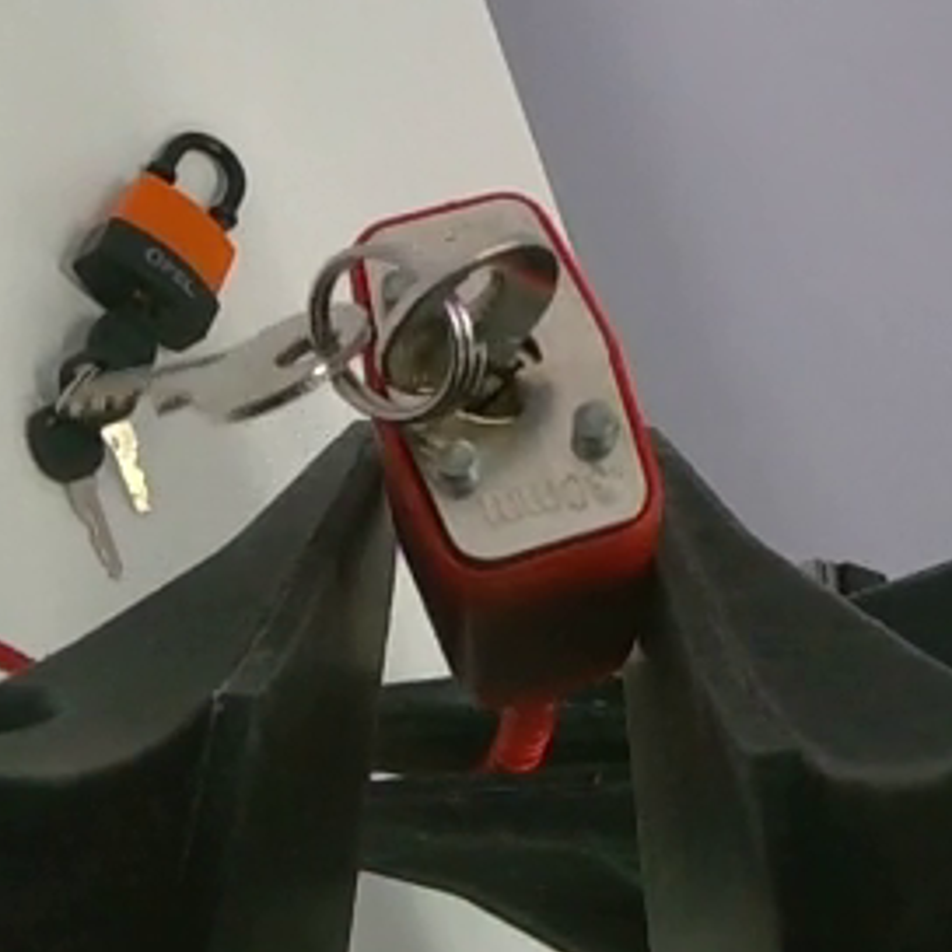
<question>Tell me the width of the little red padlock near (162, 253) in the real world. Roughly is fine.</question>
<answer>Approx. 4 cm</answer>
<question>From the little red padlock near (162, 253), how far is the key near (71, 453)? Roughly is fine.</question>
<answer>Approx. 7 cm</answer>
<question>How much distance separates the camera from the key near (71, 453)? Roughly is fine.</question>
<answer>Approx. 40 cm</answer>
